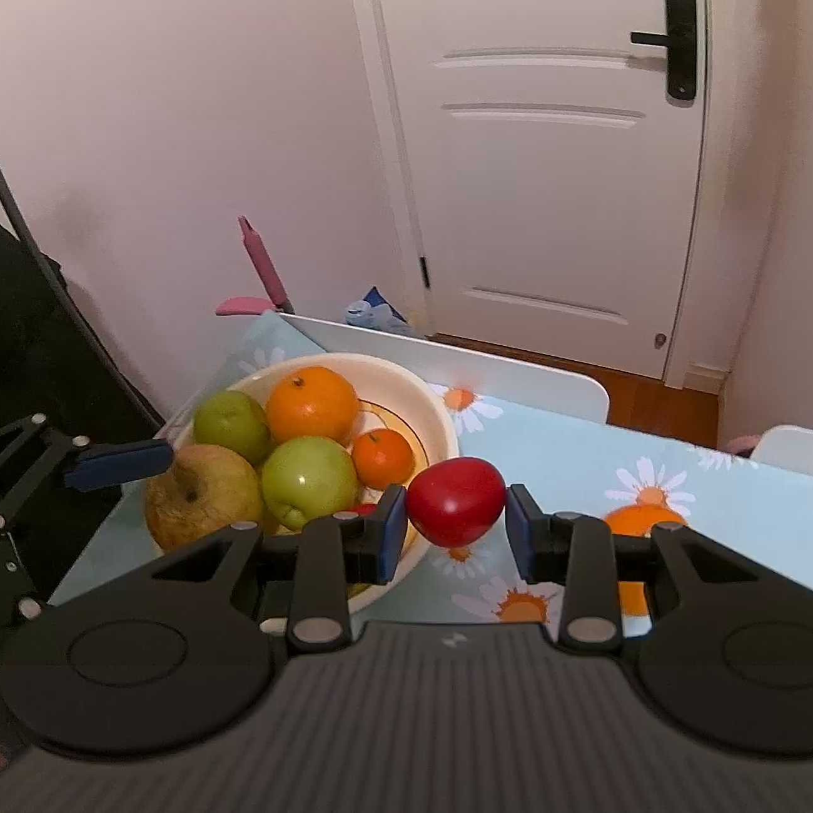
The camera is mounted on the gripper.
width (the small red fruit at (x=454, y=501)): 3.1cm
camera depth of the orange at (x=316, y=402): 27.9cm
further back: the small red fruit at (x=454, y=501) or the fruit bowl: the fruit bowl
